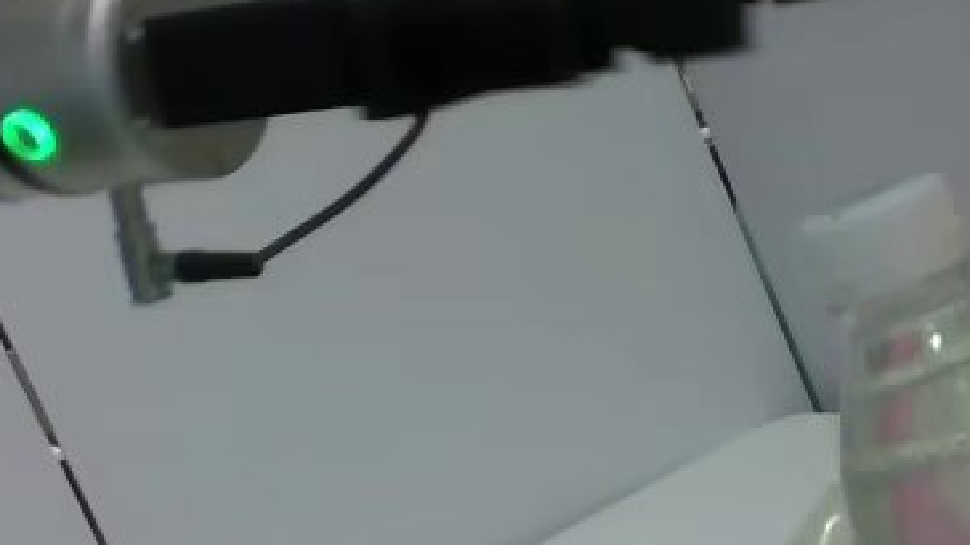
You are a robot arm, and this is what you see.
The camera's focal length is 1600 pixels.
1. how wide would u say the bottle cap is
(Unit: centimeters)
2.0 centimeters
2. Along its longest axis, how long is the bottle cap?
(1) 1.8 centimeters
(2) 2.9 centimeters
2
3. How far from the camera would you say the bottle cap is?
(1) 17.1 centimeters
(2) 32.0 centimeters
2
